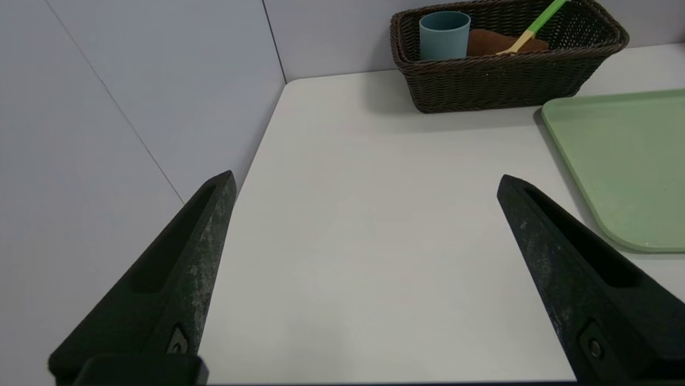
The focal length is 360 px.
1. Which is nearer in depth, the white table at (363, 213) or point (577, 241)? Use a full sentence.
Of the white table at (363, 213) and point (577, 241), the shallower in depth is point (577, 241).
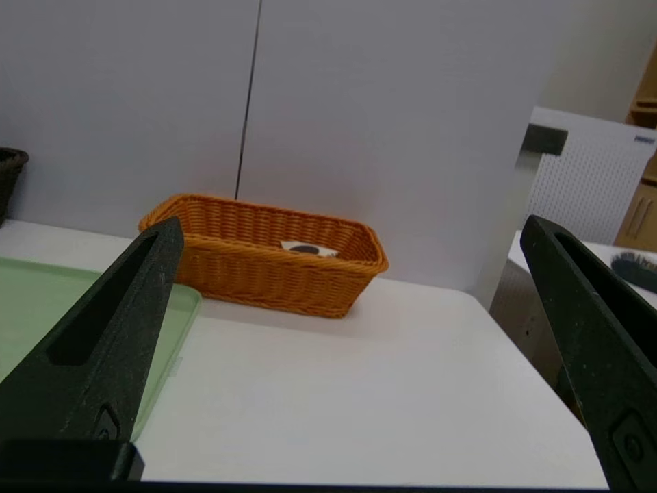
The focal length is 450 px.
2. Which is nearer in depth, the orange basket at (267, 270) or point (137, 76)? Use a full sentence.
Of the orange basket at (267, 270) and point (137, 76), the shallower in depth is the orange basket at (267, 270).
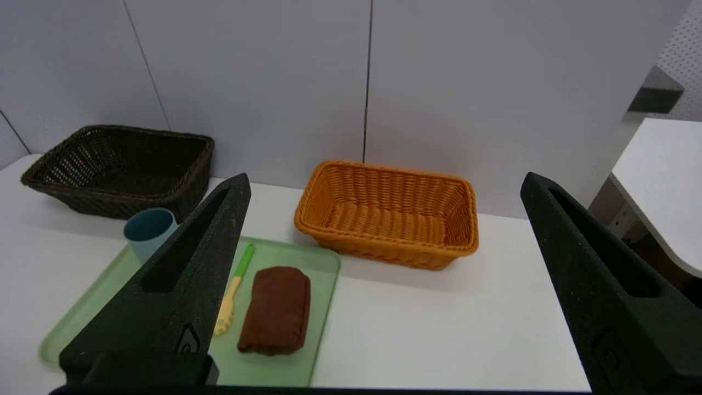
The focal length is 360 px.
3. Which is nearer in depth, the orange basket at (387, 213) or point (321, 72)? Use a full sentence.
Of the orange basket at (387, 213) and point (321, 72), the shallower in depth is point (321, 72).
